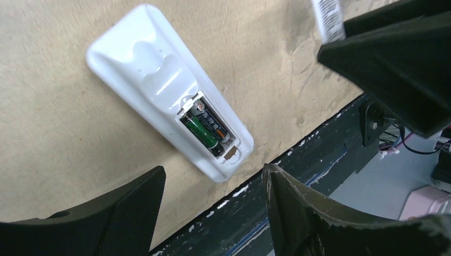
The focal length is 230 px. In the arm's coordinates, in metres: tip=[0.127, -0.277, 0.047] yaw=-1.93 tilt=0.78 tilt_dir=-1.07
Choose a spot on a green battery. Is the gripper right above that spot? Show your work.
Green battery: at (191, 122)
Where the gripper would land: (202, 157)
Gap right in the image ≈ -0.008 m
Gap up in the image ≈ 0.026 m
Image right, in the arm's axes = (cos(yaw), sin(yaw)) = (cos(-1.93), sin(-1.93)) = (-0.352, -0.936)
Image up, in the arm's axes = (-sin(yaw), cos(yaw)) = (0.936, -0.352)
Move = gap right × image right + gap up × image up = -0.008 × (-0.352, -0.936) + 0.026 × (0.936, -0.352) = (0.027, -0.002) m
Target = tip + move = (0.127, -0.277) + (0.027, -0.002) = (0.154, -0.279) m
Distance to move = √(0.027² + (-0.002)²) = 0.027 m
Lined up (within 0.02 m)? 0.027 ≥ 0.02, so no
